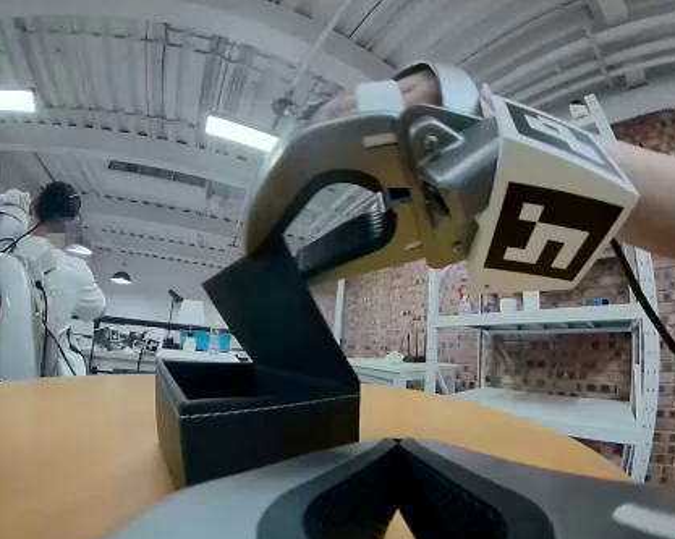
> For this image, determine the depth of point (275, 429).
0.123 metres
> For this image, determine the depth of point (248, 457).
0.112 metres
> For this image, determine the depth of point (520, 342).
1.061 metres
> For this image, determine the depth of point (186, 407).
0.101 metres
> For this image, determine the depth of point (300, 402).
0.134 metres
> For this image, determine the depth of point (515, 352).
1.072 metres
